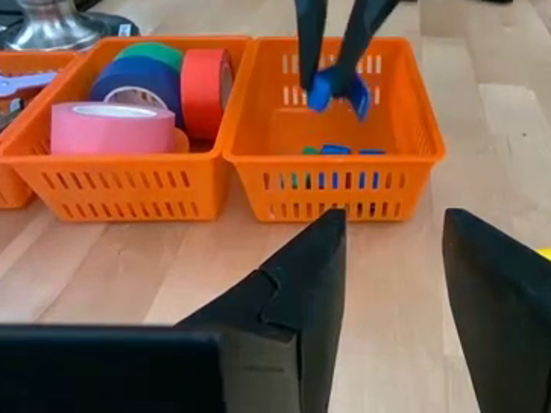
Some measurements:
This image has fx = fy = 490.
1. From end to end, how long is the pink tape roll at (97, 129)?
It's about 65 mm long.
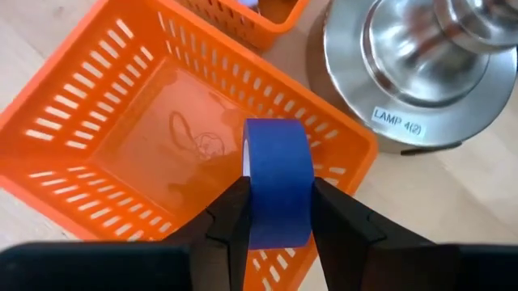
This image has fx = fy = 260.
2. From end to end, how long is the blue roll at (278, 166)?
It's about 53 mm long.
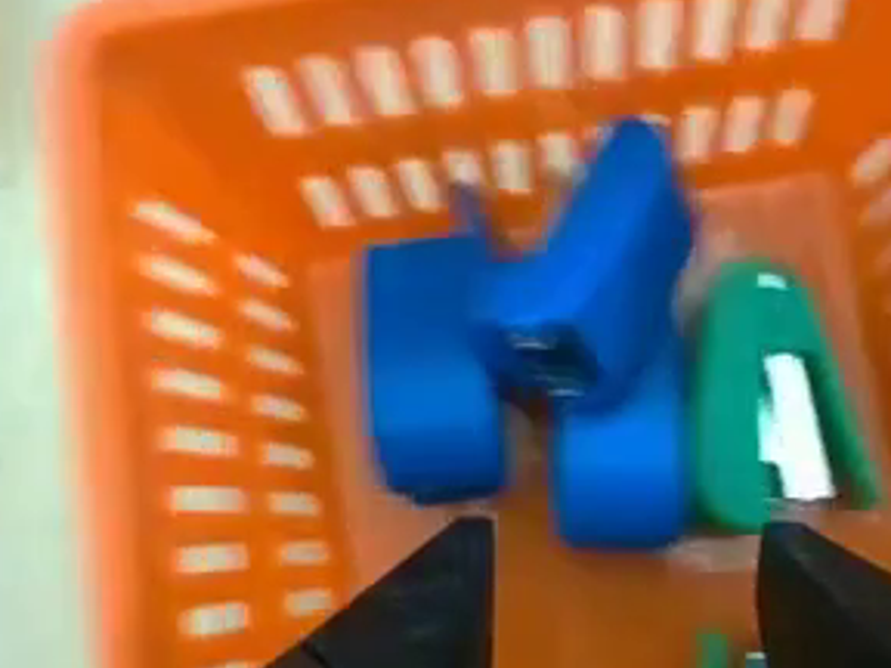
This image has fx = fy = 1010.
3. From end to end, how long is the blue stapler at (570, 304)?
It's about 36 mm long.
